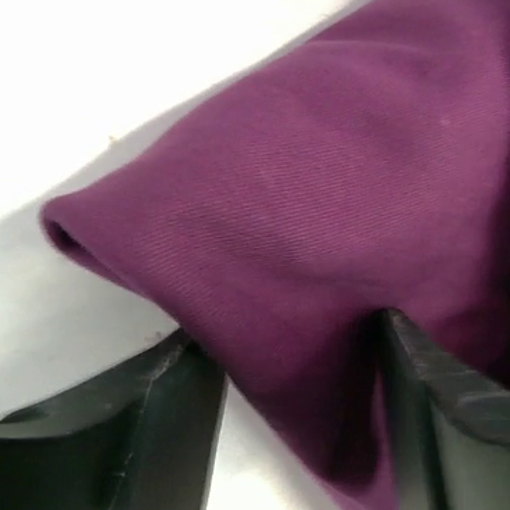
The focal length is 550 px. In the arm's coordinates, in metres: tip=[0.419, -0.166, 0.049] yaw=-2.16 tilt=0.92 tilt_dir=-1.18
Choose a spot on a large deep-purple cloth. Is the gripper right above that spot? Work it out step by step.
Large deep-purple cloth: at (503, 155)
Where the gripper would land: (302, 319)
Offset right in the image: about 0.042 m
Offset up in the image: about 0.044 m
Image right, in the arm's axes = (cos(yaw), sin(yaw)) = (cos(-2.16), sin(-2.16)) = (-0.556, -0.831)
Image up, in the arm's axes = (-sin(yaw), cos(yaw)) = (0.831, -0.556)
Move = offset right * image right + offset up * image up = 0.042 * (-0.556, -0.831) + 0.044 * (0.831, -0.556) = (0.013, -0.059) m
Goal = tip + move = (0.419, -0.166) + (0.013, -0.059) = (0.432, -0.225) m
Length of the move = sqrt(0.013^2 + (-0.059)^2) = 0.060 m
Lined up (within 0.02 m)? 0.060 >= 0.02, so no
